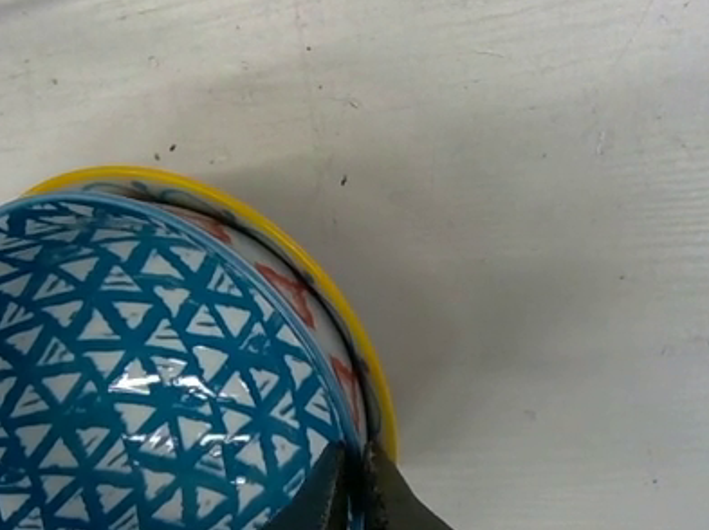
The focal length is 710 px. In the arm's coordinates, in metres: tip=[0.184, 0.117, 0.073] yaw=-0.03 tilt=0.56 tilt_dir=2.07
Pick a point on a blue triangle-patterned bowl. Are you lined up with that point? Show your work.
Blue triangle-patterned bowl: pixel (116, 383)
Where the gripper would land: (357, 442)
Gap right in the picture ≈ -0.085 m
Gap up in the picture ≈ -0.012 m (as if seen from straight overhead; perspective puts the point's pixel above the landing spot)
Picture right, in the arm's axes = (cos(yaw), sin(yaw)) = (cos(-0.03), sin(-0.03)) = (1.000, -0.030)
Picture up, in the arm's axes = (-sin(yaw), cos(yaw)) = (0.030, 1.000)
Move = gap right · picture right + gap up · picture up = -0.085 · (1.000, -0.030) + (-0.012) · (0.030, 1.000) = (-0.085, -0.009) m
Target = tip + move = (0.184, 0.117) + (-0.085, -0.009) = (0.099, 0.108) m
Distance to move = √((-0.085)² + (-0.009)²) = 0.085 m
Lined up (within 0.02 m)? 0.085 ≥ 0.02, so no
